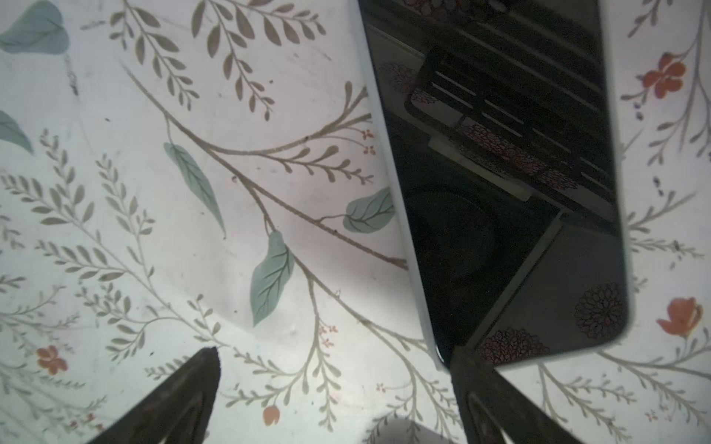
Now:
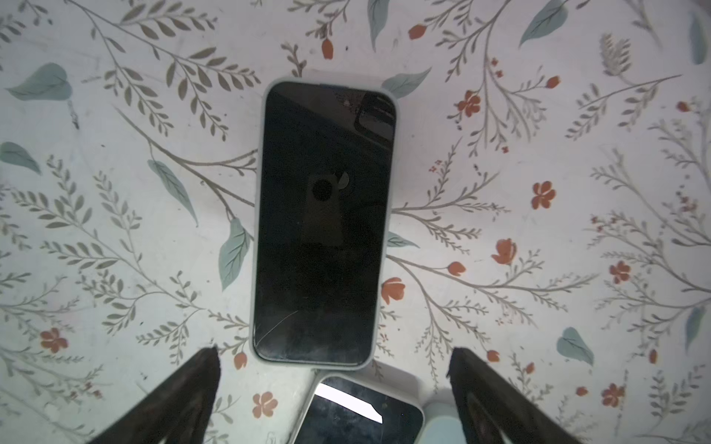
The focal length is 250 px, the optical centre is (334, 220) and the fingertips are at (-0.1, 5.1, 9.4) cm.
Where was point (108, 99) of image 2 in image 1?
[115, 54]
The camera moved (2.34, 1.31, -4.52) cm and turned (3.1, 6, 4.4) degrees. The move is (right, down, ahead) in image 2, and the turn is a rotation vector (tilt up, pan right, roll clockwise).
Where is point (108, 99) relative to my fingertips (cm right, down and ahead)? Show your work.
Match in image 1: (115, 54)
Lens distortion: small
With the camera's turn undone = (115, 54) rotated by (-3.1, -6, -4.4) degrees = (60, 76)
Disparity in x = 60 - 108 = -48 px
Pixels from centre = 60 - 334 = -274 px
Depth = (focal length * move right - pixels from centre * move ahead) / disparity = (250 * 2.34 - (-274) * (-4.52)) / (-48) = (585 - 1238.48) / (-48) = -653.48 / (-48) = 13.6 cm
Right of the camera: about -12.3 cm
Down from the camera: about -6.2 cm
Offset = (right, down, depth) - fingertips = (-12.3, -6.2, 13.6) - (-0.1, 5.1, 9.4) = (-12.2, -11.3, 4.2) cm
Between the fingers? no
